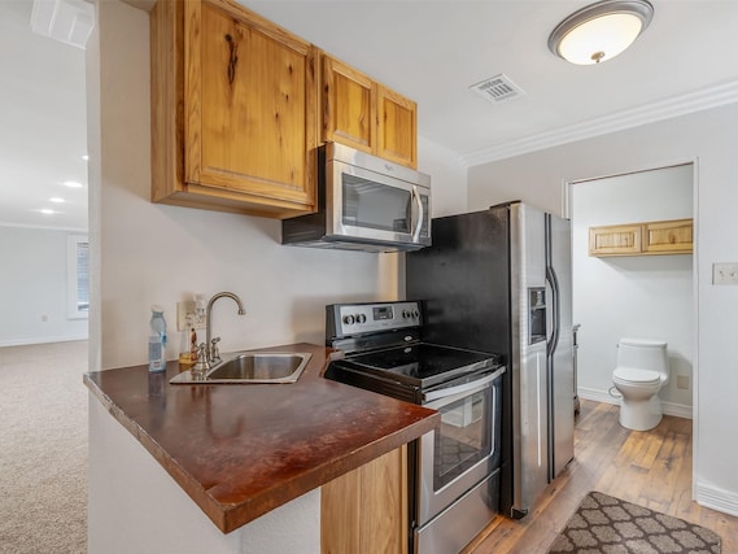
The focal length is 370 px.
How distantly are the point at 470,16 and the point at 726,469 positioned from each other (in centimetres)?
278

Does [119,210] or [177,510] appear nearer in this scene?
[177,510]

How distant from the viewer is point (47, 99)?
222 centimetres

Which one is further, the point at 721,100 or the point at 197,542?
the point at 721,100

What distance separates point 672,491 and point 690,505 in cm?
13

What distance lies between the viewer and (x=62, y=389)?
4235 mm

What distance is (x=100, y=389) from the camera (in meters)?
1.16

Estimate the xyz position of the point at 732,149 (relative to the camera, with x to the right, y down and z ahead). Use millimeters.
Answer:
(2092, -732, 2142)

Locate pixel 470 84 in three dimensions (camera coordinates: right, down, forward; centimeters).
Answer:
(58, -110, 212)

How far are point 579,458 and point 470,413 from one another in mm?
1488

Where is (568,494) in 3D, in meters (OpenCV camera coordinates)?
(1.21, 1.32, 2.25)

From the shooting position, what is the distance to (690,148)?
227 centimetres

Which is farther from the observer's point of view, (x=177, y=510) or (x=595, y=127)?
(x=595, y=127)

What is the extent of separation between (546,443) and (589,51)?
208 cm

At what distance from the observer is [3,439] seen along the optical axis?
295 cm

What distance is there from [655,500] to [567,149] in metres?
2.35

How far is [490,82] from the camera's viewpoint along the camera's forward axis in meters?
2.09

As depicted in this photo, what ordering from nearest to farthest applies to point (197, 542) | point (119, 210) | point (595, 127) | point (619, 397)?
point (197, 542), point (119, 210), point (595, 127), point (619, 397)

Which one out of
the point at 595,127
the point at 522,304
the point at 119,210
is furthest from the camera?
the point at 595,127

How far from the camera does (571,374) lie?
8.17 ft

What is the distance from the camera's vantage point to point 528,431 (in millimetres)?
2038

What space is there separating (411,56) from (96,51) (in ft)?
4.45

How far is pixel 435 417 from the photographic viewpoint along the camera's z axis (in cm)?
98
